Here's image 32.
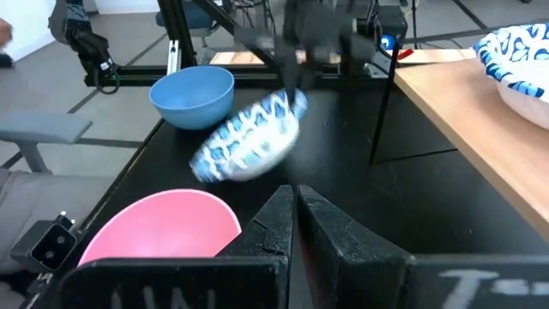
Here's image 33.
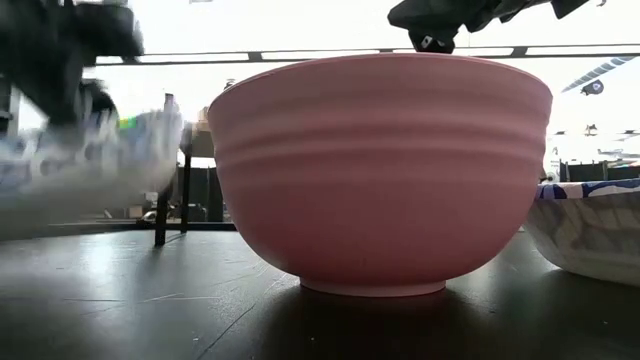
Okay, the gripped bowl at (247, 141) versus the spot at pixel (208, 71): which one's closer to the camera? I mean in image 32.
the gripped bowl at (247, 141)
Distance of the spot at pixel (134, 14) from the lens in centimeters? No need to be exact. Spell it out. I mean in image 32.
four hundred thirteen centimetres
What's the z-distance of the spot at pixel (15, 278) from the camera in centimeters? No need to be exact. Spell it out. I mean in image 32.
fifty-one centimetres
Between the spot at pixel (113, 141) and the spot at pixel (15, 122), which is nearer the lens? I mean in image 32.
the spot at pixel (15, 122)
